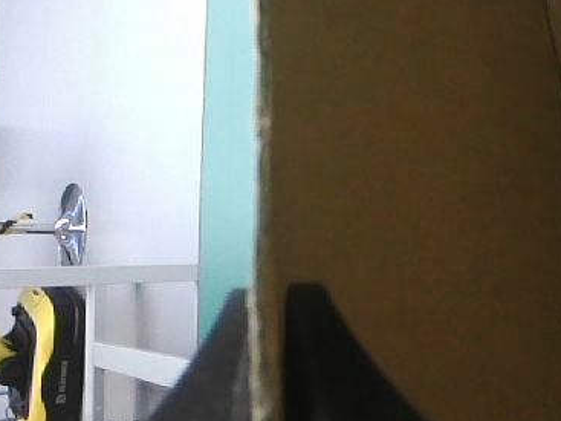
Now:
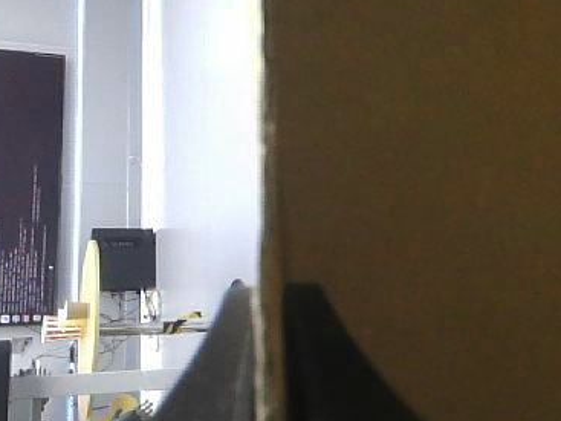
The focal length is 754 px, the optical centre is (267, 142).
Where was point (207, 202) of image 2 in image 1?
[43, 103]
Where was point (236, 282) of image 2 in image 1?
[71, 188]
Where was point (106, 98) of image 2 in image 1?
out of view
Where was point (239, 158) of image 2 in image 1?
[81, 61]
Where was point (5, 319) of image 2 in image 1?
out of view
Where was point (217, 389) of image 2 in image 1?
on the gripper
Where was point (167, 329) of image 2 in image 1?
out of view
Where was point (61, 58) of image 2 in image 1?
out of view
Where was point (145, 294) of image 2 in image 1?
out of view
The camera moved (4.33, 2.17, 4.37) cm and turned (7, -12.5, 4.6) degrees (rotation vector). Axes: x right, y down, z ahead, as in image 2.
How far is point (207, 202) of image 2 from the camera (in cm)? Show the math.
Same point in image 1: (43, 103)
Lens distortion: small
Without the rotation = (43, 103) rotated by (-7, 12.5, -4.6) degrees = (215, 206)
Shift in x = 215 − 207 = 8 px, too small to triangulate
Estimated depth ≈ 384.7 cm
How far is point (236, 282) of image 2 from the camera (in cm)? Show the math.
Same point in image 1: (71, 188)
Lens distortion: small
Without the rotation = (71, 188) rotated by (-7, 12.5, -4.6) degrees = (246, 288)
Shift in x = 246 − 236 = 10 px
Pixels from centre = 246 − 267 = -21 px
Depth = (focal length × move right − pixels from centre × move ahead) / shift = (754 × 4.33 − (-21) × 4.37) / 10 = (3264.82 − (-91.77)) / 10 = 3356.59 / 10 = 335.7 cm
